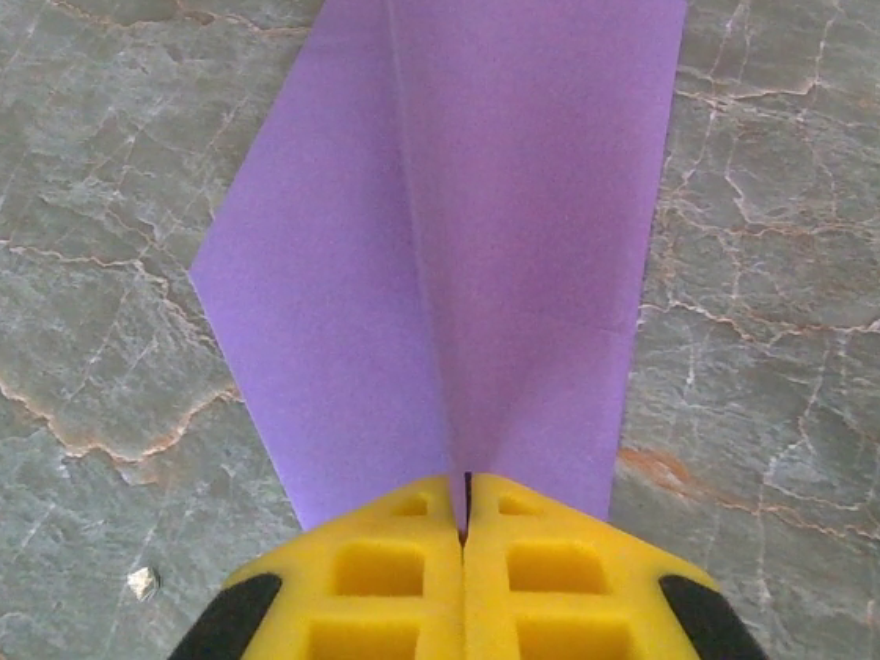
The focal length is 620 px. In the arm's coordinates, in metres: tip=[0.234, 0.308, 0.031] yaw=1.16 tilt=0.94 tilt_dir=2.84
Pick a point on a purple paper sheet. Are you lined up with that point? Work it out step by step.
Purple paper sheet: pixel (418, 267)
Spot straight below the gripper: (485, 521)
Error right in the picture ≈ -0.013 m
Error up in the picture ≈ 0.050 m
Picture right, in the arm's axes = (cos(yaw), sin(yaw)) = (cos(1.16), sin(1.16)) = (0.399, 0.917)
Picture up, in the arm's axes = (-sin(yaw), cos(yaw)) = (-0.917, 0.399)
Move = error right × picture right + error up × picture up = -0.013 × (0.399, 0.917) + 0.050 × (-0.917, 0.399) = (-0.051, 0.008) m
New position = tip + move = (0.234, 0.308) + (-0.051, 0.008) = (0.183, 0.316) m
Distance to move = √((-0.051)² + 0.008²) = 0.052 m
Lined up (within 0.02 m)? 0.052 ≥ 0.02, so no
